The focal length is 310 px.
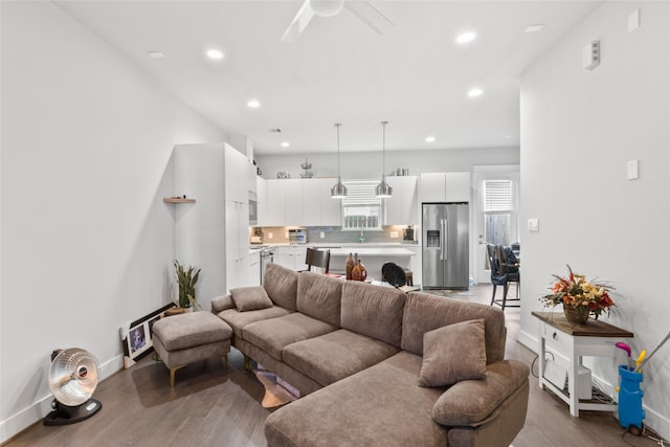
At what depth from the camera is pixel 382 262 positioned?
17.8ft

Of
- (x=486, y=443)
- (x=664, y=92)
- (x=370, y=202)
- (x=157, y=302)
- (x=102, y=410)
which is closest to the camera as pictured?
(x=486, y=443)

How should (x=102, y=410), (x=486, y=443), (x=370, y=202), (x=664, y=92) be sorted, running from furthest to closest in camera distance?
(x=370, y=202)
(x=102, y=410)
(x=664, y=92)
(x=486, y=443)

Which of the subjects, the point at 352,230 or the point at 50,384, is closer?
the point at 50,384

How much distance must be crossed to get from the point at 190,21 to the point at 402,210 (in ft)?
17.0

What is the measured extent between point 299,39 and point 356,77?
925mm

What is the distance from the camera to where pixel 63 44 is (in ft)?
7.86

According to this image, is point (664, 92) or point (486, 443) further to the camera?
point (664, 92)

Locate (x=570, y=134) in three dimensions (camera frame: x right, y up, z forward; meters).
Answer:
(2.10, 0.79, 2.74)

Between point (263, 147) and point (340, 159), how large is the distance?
1813 mm

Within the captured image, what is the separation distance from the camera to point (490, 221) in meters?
6.86

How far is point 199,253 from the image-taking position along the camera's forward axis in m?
3.91

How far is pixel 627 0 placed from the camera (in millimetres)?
2160

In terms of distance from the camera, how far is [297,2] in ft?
7.60

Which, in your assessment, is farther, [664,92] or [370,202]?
[370,202]

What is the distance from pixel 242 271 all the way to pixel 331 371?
2.88 m

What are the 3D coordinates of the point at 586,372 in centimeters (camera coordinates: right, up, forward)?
(184, -109, 224)

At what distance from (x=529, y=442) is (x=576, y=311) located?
98 cm

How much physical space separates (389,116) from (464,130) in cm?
167

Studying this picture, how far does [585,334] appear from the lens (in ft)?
6.96

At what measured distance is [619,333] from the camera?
2.09 metres

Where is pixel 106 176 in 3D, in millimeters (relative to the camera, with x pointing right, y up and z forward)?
(-2091, 431, 2801)

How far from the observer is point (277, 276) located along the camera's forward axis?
3.51 metres
